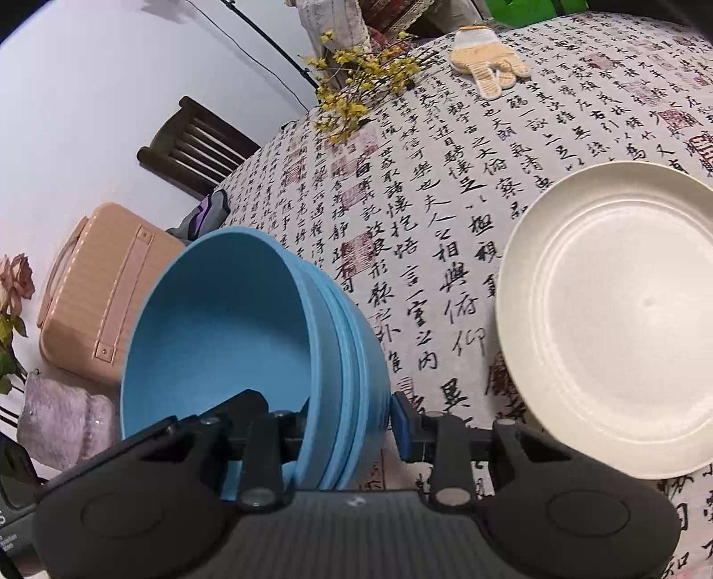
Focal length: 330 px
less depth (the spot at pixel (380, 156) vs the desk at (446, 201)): the desk at (446, 201)
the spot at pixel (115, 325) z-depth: 42.9 centimeters
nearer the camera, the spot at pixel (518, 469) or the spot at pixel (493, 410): the spot at pixel (518, 469)
